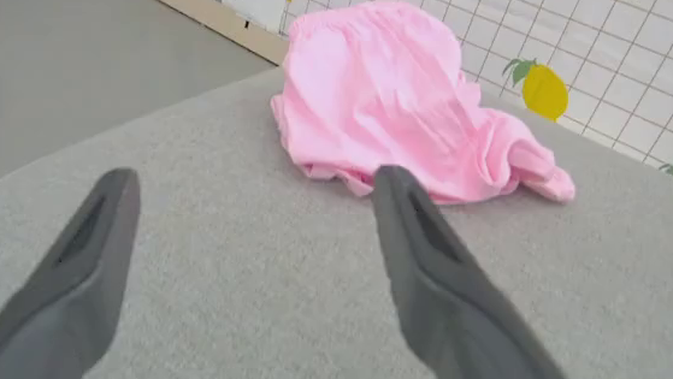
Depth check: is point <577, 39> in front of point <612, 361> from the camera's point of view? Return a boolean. false
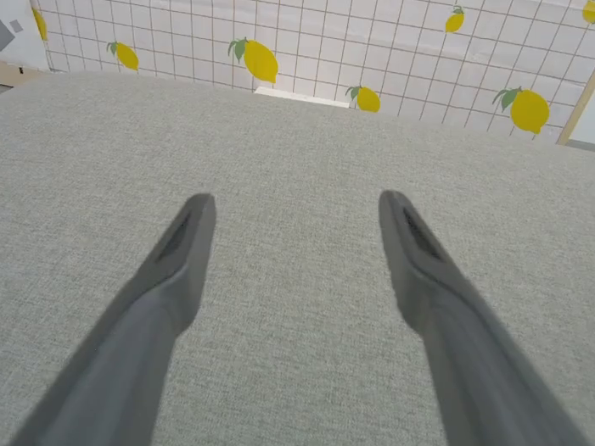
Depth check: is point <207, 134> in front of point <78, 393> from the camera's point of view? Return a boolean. false
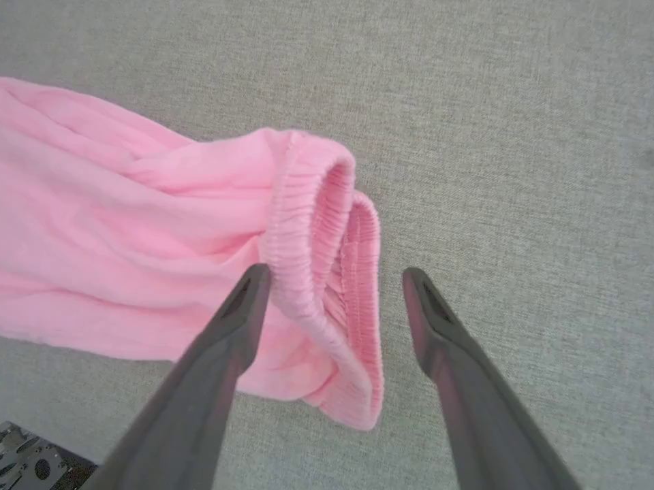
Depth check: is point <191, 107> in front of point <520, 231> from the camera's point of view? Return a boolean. false
